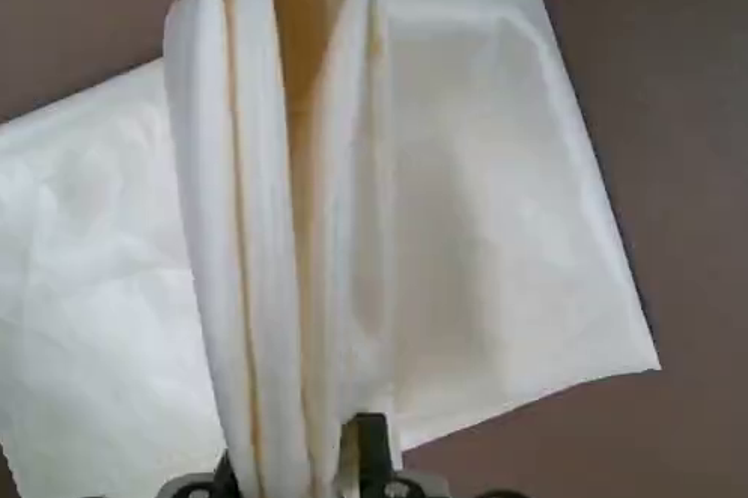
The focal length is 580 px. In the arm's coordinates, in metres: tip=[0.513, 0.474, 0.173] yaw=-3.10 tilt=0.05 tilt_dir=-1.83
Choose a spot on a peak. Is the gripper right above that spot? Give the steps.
Peak: at (270, 172)
Where the gripper would land: (316, 438)
Gap right in the picture ~ -0.006 m
Gap up in the picture ~ 0.069 m
Picture right, in the arm's axes = (cos(yaw), sin(yaw)) = (cos(-3.10), sin(-3.10)) = (-0.999, -0.042)
Picture up, in the arm's axes = (-sin(yaw), cos(yaw)) = (0.042, -0.999)
Move = gap right * picture right + gap up * picture up = -0.006 * (-0.999, -0.042) + 0.069 * (0.042, -0.999) = (0.009, -0.069) m
New position = tip + move = (0.513, 0.474) + (0.009, -0.069) = (0.522, 0.405) m
Length of the move = sqrt(0.009**2 + (-0.069)**2) = 0.070 m
Lined up (within 0.02 m)? 0.070 >= 0.02, so no
